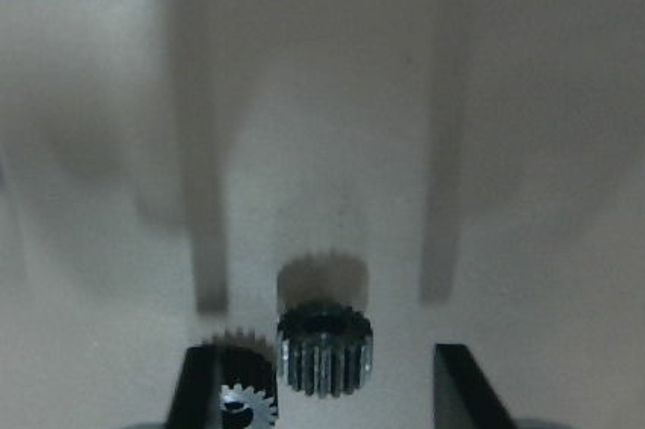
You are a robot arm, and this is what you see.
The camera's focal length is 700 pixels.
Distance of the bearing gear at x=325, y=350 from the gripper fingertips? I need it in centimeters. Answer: roughly 1.2 cm
